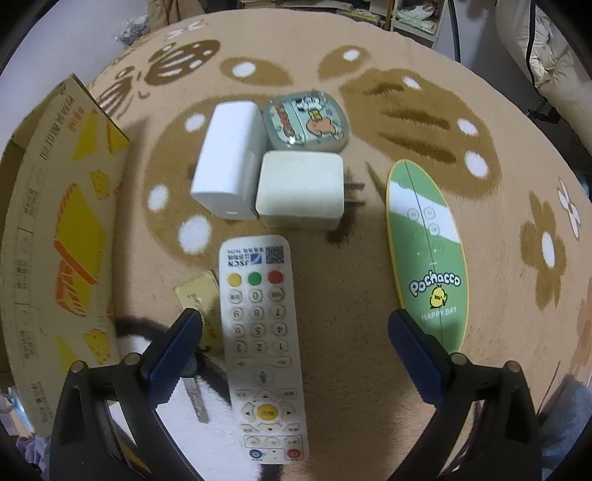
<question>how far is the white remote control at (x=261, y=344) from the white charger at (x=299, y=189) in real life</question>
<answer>0.090 m</answer>
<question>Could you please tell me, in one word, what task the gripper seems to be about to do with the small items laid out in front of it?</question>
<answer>Grasping</answer>
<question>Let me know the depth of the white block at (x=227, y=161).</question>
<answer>0.109 m</answer>
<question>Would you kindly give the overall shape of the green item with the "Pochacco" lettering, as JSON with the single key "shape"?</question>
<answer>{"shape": "oval"}</answer>
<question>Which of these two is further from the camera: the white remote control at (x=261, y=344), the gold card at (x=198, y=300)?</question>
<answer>The gold card</answer>
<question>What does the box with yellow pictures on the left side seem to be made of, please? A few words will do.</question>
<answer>Printed cardboard</answer>
